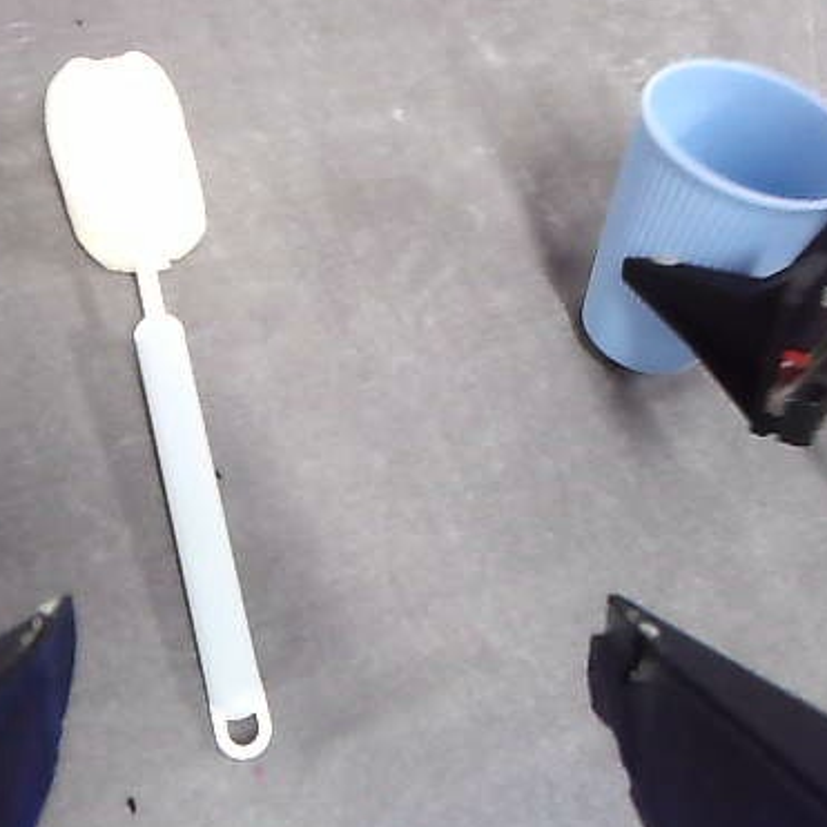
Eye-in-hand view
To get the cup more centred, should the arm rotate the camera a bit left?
no
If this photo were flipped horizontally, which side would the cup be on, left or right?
left
